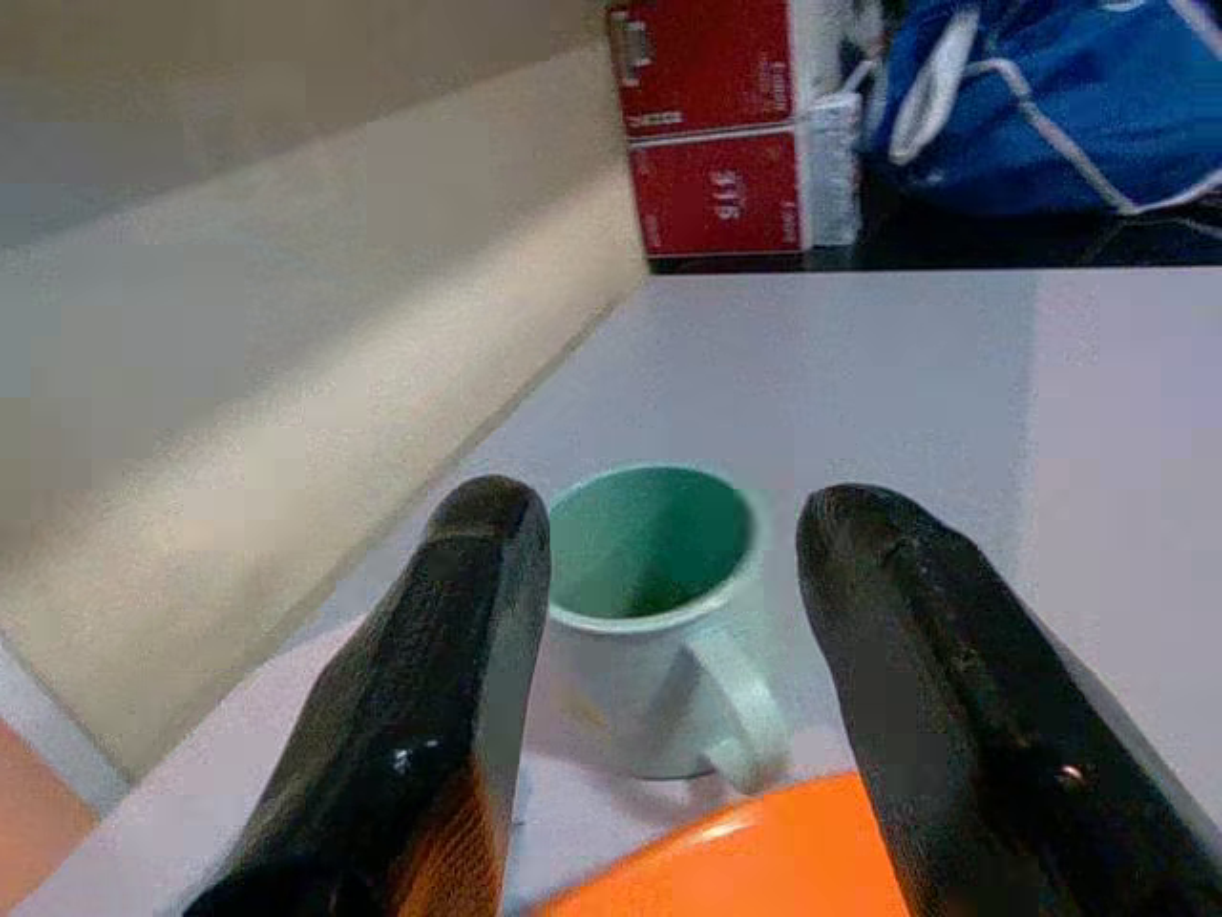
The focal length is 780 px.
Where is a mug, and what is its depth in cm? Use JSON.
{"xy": [669, 648], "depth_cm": 21.9}
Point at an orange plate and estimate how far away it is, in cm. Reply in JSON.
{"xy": [783, 858], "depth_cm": 17.9}
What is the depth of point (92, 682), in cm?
32.4
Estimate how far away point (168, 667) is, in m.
0.353
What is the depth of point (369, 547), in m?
0.453
